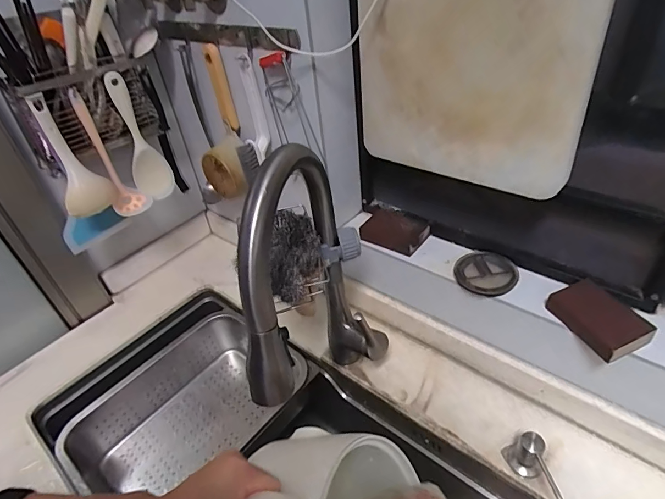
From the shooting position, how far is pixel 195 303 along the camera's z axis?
2.739ft

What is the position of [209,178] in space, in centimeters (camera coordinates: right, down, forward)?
(-22.6, -13.0, 74.9)

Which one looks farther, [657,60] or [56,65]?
[56,65]

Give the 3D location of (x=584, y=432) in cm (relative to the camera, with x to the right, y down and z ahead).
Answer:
(33.1, 24.0, 53.9)

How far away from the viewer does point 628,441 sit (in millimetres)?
505

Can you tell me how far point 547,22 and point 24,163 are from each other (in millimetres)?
765

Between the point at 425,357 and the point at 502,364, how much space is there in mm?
120

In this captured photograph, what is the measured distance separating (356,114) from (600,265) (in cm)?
38.9

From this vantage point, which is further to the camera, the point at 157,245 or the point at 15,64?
the point at 157,245

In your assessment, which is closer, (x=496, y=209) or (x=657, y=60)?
(x=657, y=60)

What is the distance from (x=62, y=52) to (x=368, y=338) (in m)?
0.607

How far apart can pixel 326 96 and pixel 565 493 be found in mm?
585

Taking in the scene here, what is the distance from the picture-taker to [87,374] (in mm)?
717

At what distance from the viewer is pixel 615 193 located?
458mm

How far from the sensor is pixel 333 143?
64.6 cm

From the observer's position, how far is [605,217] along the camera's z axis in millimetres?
498

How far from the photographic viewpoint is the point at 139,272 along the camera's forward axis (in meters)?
0.878

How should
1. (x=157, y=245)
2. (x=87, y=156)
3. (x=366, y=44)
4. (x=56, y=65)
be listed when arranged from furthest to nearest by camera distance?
(x=157, y=245) > (x=87, y=156) > (x=56, y=65) > (x=366, y=44)

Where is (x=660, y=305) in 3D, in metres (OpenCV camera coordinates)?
(0.396, 0.067, 0.495)

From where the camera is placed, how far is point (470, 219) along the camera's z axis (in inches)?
25.24

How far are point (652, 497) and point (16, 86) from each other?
0.958 metres

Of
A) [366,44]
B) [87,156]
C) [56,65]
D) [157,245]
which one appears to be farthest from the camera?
[157,245]

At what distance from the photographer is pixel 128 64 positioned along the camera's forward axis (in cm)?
64.6
